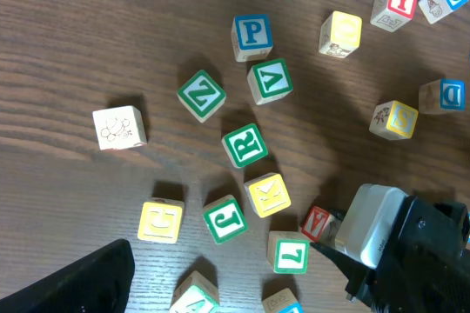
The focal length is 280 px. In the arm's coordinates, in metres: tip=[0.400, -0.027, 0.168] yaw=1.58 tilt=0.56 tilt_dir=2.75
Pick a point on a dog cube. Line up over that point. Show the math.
Dog cube: pixel (117, 121)
Going straight down, the gripper lands at: (224, 205)
Error right in the image ~ -0.084 m
Error up in the image ~ 0.067 m
Image right, in the arm's axes = (cos(yaw), sin(yaw)) = (cos(1.58), sin(1.58)) = (-0.009, 1.000)
Image up, in the arm's axes = (-sin(yaw), cos(yaw)) = (-1.000, -0.009)
Move = error right * image right + error up * image up = -0.084 * (-0.009, 1.000) + 0.067 * (-1.000, -0.009) = (-0.066, -0.085) m
Target = tip + move = (0.400, -0.027) + (-0.066, -0.085) = (0.334, -0.112) m
Distance to move = sqrt((-0.066)**2 + (-0.085)**2) = 0.108 m
Lined up before moving (within 0.02 m)? 0.108 >= 0.02, so no
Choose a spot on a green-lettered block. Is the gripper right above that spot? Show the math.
Green-lettered block: pixel (224, 217)
Going straight down, the gripper lands at: (224, 205)
Error right in the image ~ -0.001 m
Error up in the image ~ -0.010 m
Image right, in the arm's axes = (cos(yaw), sin(yaw)) = (cos(1.58), sin(1.58)) = (-0.009, 1.000)
Image up, in the arm's axes = (-sin(yaw), cos(yaw)) = (-1.000, -0.009)
Move = error right * image right + error up * image up = -0.001 * (-0.009, 1.000) + (-0.010) * (-1.000, -0.009) = (0.010, -0.001) m
Target = tip + move = (0.400, -0.027) + (0.010, -0.001) = (0.410, -0.028) m
Distance to move = sqrt(0.010**2 + (-0.001)**2) = 0.010 m
Lined up (within 0.02 m)? 0.010 < 0.02, so yes
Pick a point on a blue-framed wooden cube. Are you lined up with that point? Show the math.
Blue-framed wooden cube: pixel (251, 31)
Going straight down, the gripper lands at: (224, 205)
Error right in the image ~ 0.019 m
Error up in the image ~ 0.149 m
Image right, in the arm's axes = (cos(yaw), sin(yaw)) = (cos(1.58), sin(1.58)) = (-0.009, 1.000)
Image up, in the arm's axes = (-sin(yaw), cos(yaw)) = (-1.000, -0.009)
Move = error right * image right + error up * image up = 0.019 * (-0.009, 1.000) + 0.149 * (-1.000, -0.009) = (-0.149, 0.018) m
Target = tip + move = (0.400, -0.027) + (-0.149, 0.018) = (0.251, -0.009) m
Distance to move = sqrt((-0.149)**2 + 0.018**2) = 0.150 m
Lined up (within 0.02 m)? 0.150 >= 0.02, so no
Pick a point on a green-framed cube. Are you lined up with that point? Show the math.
Green-framed cube: pixel (202, 96)
Going straight down, the gripper lands at: (224, 205)
Error right in the image ~ -0.020 m
Error up in the image ~ 0.090 m
Image right, in the arm's axes = (cos(yaw), sin(yaw)) = (cos(1.58), sin(1.58)) = (-0.009, 1.000)
Image up, in the arm's axes = (-sin(yaw), cos(yaw)) = (-1.000, -0.009)
Move = error right * image right + error up * image up = -0.020 * (-0.009, 1.000) + 0.090 * (-1.000, -0.009) = (-0.090, -0.021) m
Target = tip + move = (0.400, -0.027) + (-0.090, -0.021) = (0.310, -0.048) m
Distance to move = sqrt((-0.090)**2 + (-0.021)**2) = 0.092 m
Lined up (within 0.02 m)? 0.092 >= 0.02, so no
